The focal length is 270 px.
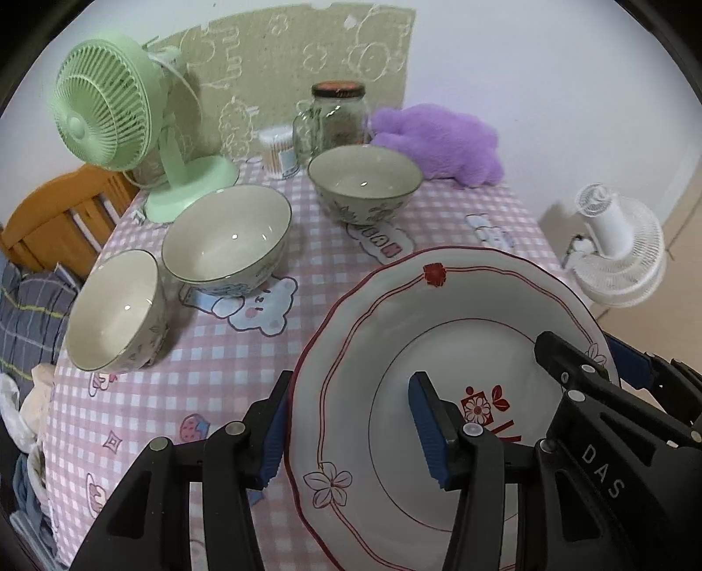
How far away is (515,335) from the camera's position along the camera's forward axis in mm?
128

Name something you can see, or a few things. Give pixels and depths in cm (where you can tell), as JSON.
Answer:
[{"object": "cotton swab tub", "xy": [277, 147], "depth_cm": 31.3}, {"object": "glass jar", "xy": [338, 116]}, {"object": "wooden chair", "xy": [57, 215]}, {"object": "green desk fan", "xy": [110, 114]}, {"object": "purple plush", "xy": [439, 140], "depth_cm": 32.3}]

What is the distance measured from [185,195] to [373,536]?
0.431 meters

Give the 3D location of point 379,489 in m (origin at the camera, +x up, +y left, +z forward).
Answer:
(-0.077, -0.011, 0.095)

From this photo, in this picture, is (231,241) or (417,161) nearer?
(231,241)

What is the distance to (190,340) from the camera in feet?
0.726

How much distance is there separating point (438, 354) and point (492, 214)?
30.7 cm

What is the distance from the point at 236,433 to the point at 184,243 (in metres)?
0.215

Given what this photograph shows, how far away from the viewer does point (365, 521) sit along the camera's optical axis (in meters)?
0.077

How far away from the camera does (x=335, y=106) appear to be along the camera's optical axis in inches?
10.63

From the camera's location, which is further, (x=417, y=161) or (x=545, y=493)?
(x=417, y=161)

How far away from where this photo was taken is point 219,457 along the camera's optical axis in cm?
5.9

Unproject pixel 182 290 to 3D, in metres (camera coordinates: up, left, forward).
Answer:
(0.018, 0.186, 0.250)

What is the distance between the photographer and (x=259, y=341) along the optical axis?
0.226 meters

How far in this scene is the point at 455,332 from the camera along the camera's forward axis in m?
0.131

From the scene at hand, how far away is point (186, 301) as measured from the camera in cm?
24.3

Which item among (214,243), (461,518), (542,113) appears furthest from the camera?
(542,113)

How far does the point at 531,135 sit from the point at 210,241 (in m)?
0.581
